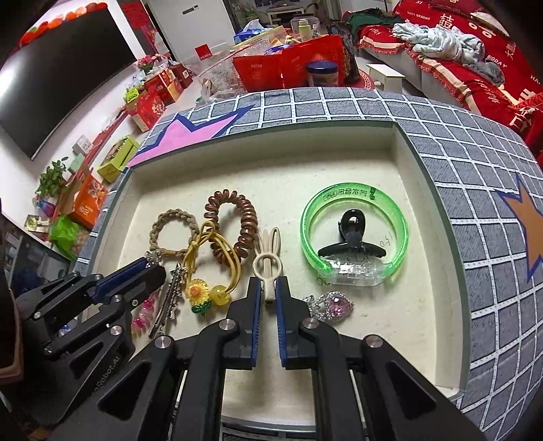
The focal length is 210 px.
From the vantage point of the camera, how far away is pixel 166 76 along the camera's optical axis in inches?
65.33

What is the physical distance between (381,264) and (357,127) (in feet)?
0.381

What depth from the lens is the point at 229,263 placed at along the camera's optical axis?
130 mm

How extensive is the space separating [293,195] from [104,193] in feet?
5.289

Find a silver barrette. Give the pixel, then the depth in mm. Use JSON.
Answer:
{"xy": [170, 302], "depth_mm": 139}

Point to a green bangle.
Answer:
[400, 230]

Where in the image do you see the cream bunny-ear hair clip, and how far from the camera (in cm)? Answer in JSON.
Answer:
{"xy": [268, 258], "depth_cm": 13.7}

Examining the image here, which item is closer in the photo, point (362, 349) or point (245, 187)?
point (362, 349)

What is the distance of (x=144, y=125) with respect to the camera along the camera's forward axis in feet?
5.201

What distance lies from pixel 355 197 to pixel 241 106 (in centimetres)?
22.8

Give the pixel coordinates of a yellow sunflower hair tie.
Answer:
(204,292)

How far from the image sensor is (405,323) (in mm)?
101

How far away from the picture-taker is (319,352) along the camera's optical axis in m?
0.063

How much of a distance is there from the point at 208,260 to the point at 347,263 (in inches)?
3.92

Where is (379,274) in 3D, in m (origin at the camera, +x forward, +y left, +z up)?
(0.110, -0.068, -0.026)

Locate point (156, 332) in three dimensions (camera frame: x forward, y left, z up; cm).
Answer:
(12.9, 8.3, -7.6)

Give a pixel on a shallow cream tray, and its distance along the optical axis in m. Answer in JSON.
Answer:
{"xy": [373, 163], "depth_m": 0.163}

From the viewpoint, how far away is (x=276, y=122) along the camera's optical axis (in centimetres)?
23.2

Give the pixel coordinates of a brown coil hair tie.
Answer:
(234,224)

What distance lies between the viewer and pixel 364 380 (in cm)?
5.4

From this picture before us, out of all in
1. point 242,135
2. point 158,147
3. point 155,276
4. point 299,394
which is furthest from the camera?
point 158,147

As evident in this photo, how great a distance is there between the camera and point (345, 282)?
4.68 inches

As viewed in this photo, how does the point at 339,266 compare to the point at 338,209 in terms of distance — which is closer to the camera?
the point at 339,266
